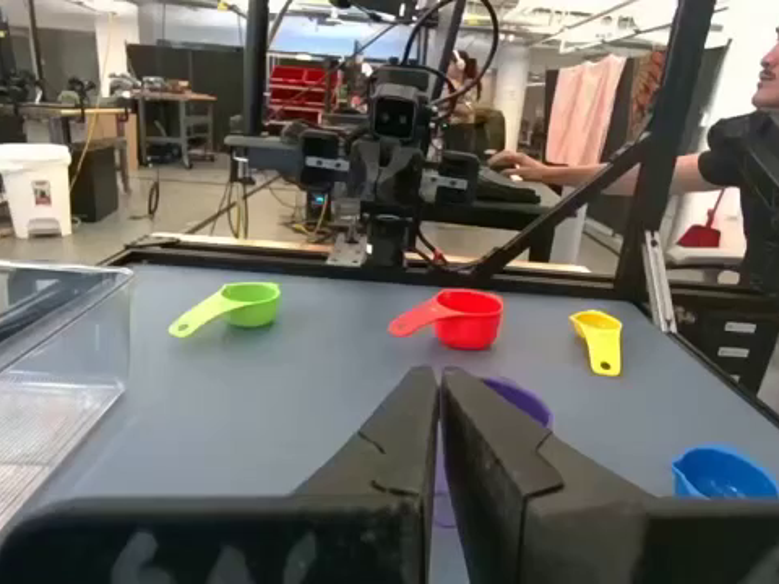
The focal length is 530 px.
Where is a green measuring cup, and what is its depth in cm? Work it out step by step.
Pixel: (244, 300)
Edge pixels: (183, 313), (278, 300)
Apparent span = √((278 − 183)² + (313 − 300)²) = 96 px
Actual span ≈ 9.8 cm
Distance = focal length × actual span ÷ apparent span = 530 × 9.8 ÷ 96 = 54.1 cm
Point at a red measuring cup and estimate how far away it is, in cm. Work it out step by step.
Pixel: (463, 310)
Edge pixels: (413, 309), (499, 326)
Apparent span = √((499 − 413)² + (326 − 309)²) = 88 px
Actual span ≈ 9.3 cm
Distance = focal length × actual span ÷ apparent span = 530 × 9.3 ÷ 88 = 56.0 cm
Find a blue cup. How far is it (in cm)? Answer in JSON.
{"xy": [716, 472], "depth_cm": 36.5}
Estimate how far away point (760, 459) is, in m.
0.42
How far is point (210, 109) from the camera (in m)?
4.73
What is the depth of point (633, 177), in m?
0.74
